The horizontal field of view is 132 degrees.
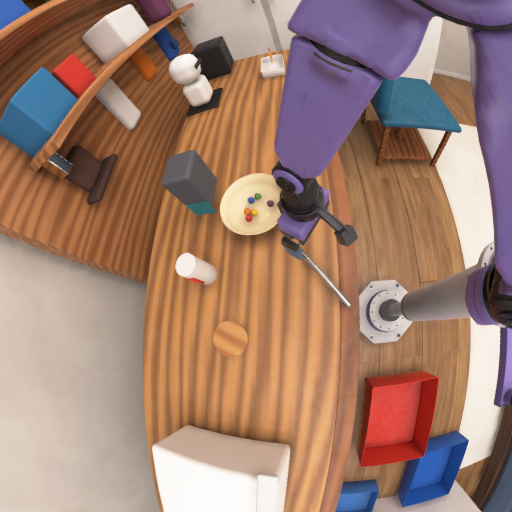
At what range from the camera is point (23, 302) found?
0.467 meters

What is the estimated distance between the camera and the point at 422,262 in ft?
3.634

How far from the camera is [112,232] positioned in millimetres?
781

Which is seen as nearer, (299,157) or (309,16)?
(309,16)

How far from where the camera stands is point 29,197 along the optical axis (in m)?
0.412

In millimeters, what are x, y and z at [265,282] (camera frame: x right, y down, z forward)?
(25, 71, 589)

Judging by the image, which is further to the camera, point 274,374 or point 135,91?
point 135,91

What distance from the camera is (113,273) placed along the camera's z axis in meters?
0.889

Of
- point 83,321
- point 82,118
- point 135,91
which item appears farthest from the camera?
point 135,91

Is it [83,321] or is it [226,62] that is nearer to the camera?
[83,321]

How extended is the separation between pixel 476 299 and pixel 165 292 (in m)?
0.756

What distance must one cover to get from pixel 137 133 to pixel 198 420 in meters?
1.236

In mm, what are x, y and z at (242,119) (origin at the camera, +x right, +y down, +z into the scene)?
(-57, -574, 810)

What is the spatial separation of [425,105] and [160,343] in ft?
6.168

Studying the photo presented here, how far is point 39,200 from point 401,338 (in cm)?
176.7

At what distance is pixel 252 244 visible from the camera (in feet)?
2.070

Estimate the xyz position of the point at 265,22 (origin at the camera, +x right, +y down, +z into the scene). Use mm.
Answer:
(76, -1879, 1070)

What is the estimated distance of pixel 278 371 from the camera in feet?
1.676

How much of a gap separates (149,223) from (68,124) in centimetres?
67.0

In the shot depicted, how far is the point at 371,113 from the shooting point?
150.9cm

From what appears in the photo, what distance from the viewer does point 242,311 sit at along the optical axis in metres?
0.584

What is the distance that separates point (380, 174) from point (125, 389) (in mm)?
2085

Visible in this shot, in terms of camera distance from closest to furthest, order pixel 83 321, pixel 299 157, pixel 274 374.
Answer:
pixel 299 157 → pixel 274 374 → pixel 83 321
